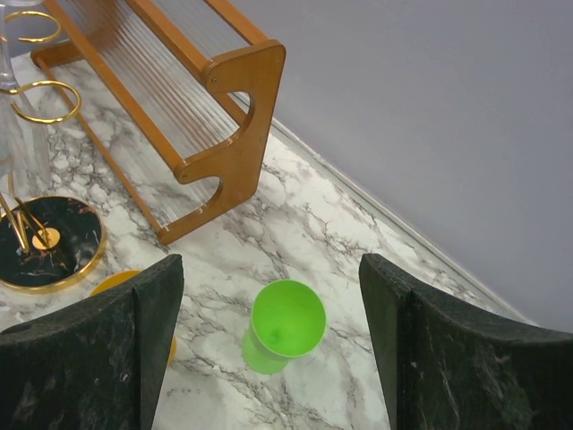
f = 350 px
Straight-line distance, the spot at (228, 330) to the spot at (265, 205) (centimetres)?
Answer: 23.0
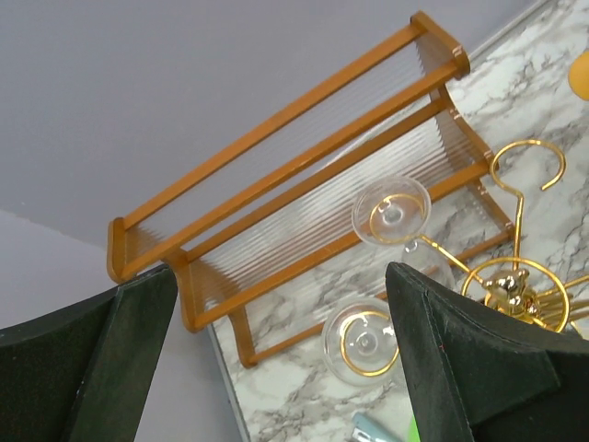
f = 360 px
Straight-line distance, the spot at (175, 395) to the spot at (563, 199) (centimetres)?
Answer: 67.7
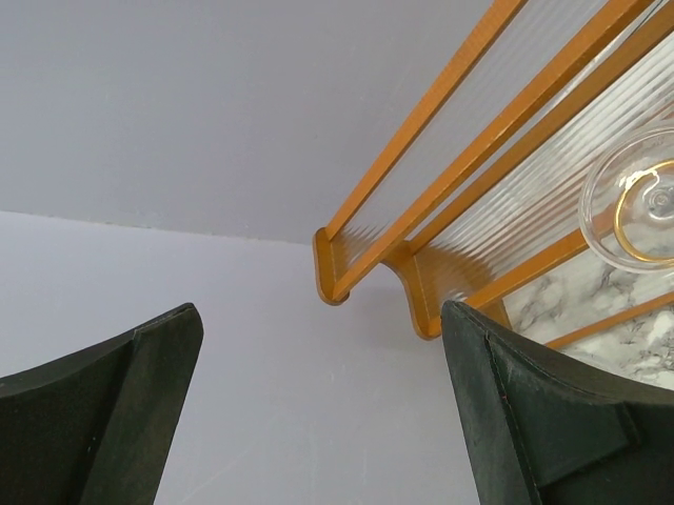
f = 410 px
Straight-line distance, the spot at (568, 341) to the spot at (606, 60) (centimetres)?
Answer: 32.5
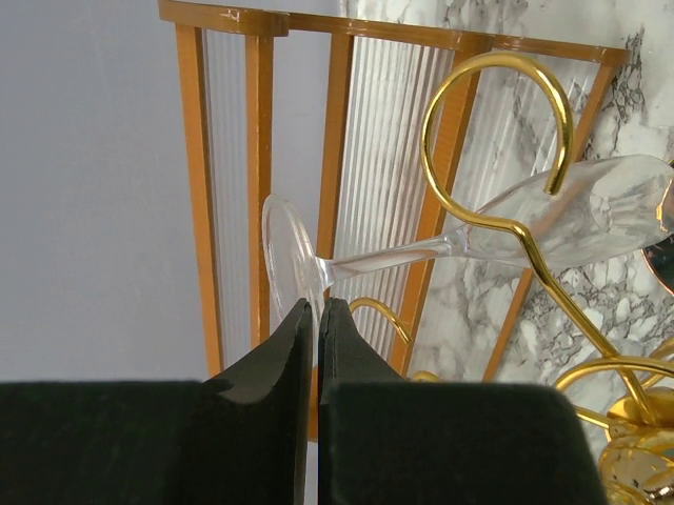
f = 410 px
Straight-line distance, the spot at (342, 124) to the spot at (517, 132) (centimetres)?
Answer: 17.9
